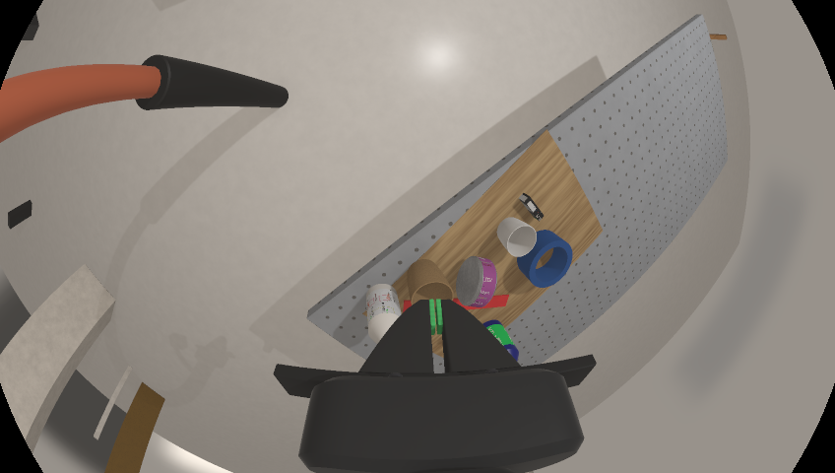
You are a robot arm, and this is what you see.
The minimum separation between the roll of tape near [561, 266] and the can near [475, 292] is 0.07 m.
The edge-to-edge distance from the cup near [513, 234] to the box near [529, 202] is 0.02 m.
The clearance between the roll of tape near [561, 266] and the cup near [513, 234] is 0.02 m.
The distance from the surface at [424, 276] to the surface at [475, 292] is 0.08 m.
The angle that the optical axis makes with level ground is 63 degrees.
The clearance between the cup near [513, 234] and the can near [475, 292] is 0.03 m.
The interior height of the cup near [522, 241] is 0.04 m.
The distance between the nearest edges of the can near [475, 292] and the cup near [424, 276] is 0.03 m.
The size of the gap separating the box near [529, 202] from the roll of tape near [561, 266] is 0.03 m.
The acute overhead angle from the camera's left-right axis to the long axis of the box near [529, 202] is 44 degrees.
